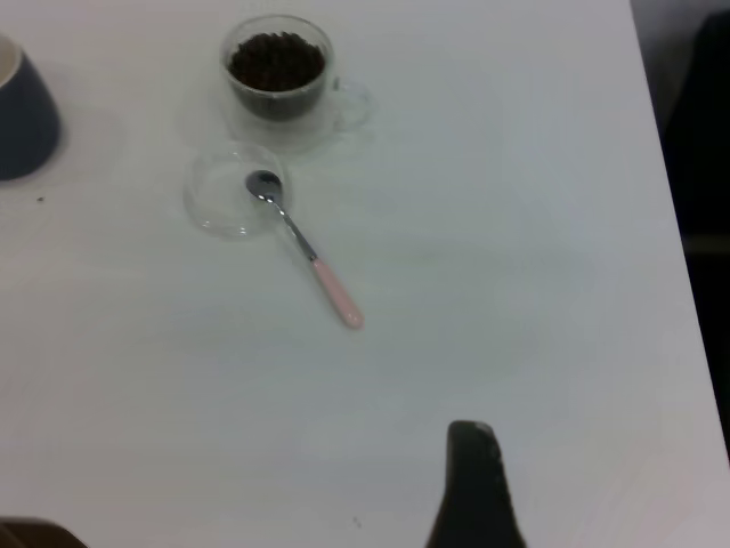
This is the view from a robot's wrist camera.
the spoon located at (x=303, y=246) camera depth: 53.4 cm
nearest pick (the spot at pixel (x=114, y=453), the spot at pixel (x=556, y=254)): the spot at pixel (x=114, y=453)
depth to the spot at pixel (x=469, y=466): 10.6 cm
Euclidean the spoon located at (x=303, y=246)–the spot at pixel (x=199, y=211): 9.0 cm
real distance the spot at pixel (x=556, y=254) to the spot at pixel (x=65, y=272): 37.3 cm
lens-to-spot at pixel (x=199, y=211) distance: 54.9 cm
